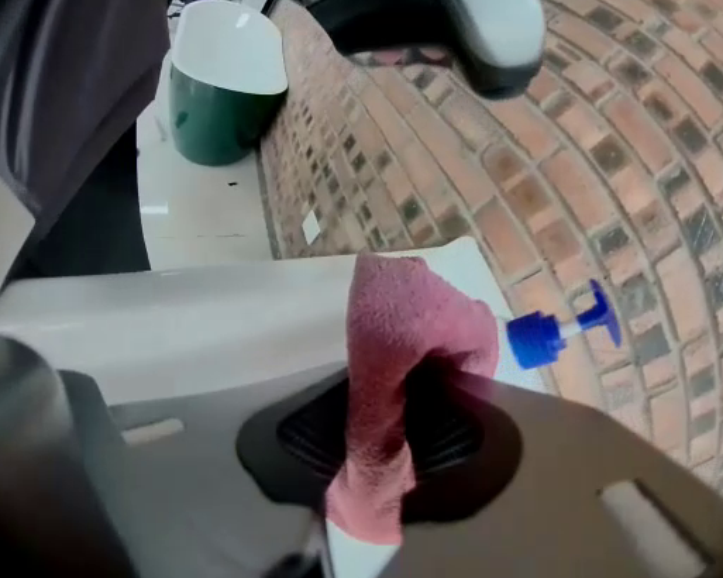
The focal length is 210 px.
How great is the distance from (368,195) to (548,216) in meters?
0.38

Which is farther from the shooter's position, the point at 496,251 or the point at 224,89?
the point at 224,89

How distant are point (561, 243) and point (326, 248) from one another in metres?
0.59

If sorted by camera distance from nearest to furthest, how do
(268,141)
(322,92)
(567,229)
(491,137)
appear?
1. (567,229)
2. (491,137)
3. (322,92)
4. (268,141)

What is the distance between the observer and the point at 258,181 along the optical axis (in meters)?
1.12

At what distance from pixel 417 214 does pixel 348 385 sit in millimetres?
361

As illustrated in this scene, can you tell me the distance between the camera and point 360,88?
0.43 meters

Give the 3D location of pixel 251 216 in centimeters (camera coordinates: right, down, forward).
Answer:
(-60.5, -37.8, 105.6)

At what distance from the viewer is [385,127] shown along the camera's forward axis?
39.5cm

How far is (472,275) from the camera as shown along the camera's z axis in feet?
0.94

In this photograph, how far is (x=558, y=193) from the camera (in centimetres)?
19.5

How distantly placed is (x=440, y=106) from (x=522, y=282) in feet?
1.12

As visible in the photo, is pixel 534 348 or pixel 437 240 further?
pixel 437 240

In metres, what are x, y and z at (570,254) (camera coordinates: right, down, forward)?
(0.272, -0.036, 0.202)

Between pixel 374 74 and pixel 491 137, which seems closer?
pixel 491 137

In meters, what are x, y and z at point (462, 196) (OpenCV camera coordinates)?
(0.167, -0.149, 0.304)

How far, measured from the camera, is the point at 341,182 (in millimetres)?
546

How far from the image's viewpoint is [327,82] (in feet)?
1.74

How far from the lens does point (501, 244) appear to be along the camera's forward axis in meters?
0.28

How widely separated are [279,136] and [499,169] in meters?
1.05

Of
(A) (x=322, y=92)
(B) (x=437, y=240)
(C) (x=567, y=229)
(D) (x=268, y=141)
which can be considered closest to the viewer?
(C) (x=567, y=229)

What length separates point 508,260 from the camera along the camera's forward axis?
271 mm

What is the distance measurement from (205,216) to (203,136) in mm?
415
